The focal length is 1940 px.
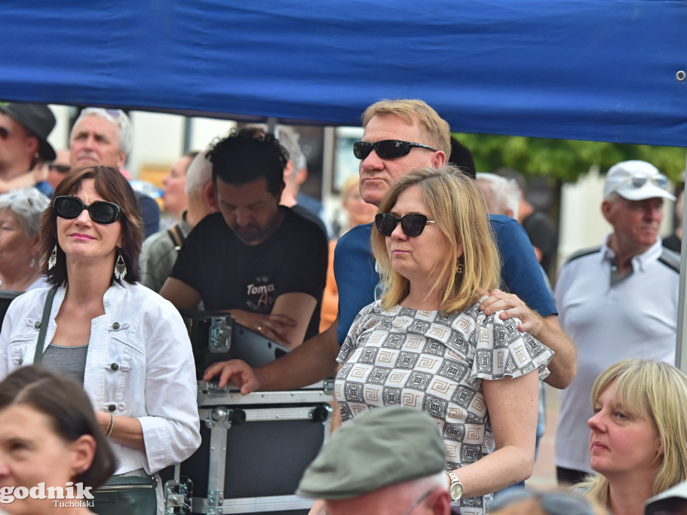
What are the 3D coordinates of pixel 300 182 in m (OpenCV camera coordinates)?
(-0.34, -0.60, 15.38)

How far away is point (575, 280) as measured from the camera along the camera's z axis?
410 inches

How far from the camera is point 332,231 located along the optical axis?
25594 mm

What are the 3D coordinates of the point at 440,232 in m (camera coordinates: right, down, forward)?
(0.28, -0.07, 5.53)

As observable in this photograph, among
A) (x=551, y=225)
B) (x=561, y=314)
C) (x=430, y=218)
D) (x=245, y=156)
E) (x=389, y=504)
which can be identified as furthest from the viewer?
(x=551, y=225)

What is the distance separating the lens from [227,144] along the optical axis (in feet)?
29.5

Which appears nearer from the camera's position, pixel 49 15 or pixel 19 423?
pixel 19 423

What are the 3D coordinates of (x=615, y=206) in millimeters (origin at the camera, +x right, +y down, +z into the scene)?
(1461, -275, 10421)

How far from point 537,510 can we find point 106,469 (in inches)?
66.5

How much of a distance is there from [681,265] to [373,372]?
7.28 feet

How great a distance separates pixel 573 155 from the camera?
103ft

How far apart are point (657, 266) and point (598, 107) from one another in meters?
3.13

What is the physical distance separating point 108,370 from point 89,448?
5.39 feet

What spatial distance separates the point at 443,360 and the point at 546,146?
26725mm

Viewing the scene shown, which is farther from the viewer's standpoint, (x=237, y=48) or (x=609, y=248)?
(x=609, y=248)

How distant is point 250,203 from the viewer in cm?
851

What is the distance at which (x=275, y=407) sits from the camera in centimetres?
758

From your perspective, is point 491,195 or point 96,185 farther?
point 491,195

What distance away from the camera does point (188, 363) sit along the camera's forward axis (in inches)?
253

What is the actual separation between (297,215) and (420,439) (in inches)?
188

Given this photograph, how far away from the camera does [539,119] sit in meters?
7.12

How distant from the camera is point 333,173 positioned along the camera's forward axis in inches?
1752

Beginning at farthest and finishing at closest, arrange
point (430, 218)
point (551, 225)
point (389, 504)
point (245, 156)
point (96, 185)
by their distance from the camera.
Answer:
point (551, 225) > point (245, 156) > point (96, 185) > point (430, 218) > point (389, 504)
